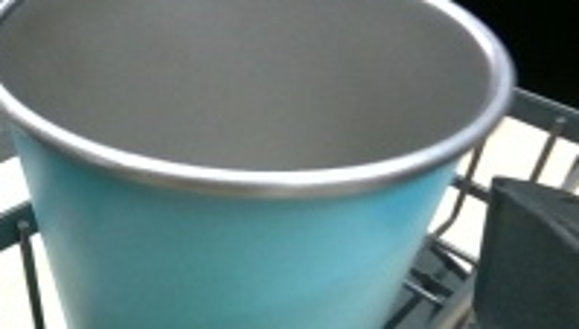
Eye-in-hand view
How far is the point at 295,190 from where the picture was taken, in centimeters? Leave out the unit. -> 7.9
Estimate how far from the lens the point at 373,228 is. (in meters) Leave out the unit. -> 0.093
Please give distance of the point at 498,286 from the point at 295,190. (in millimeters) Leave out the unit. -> 39
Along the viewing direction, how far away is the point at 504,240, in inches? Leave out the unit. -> 3.8
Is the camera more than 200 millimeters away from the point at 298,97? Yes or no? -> no
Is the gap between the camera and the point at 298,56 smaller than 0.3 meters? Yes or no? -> yes
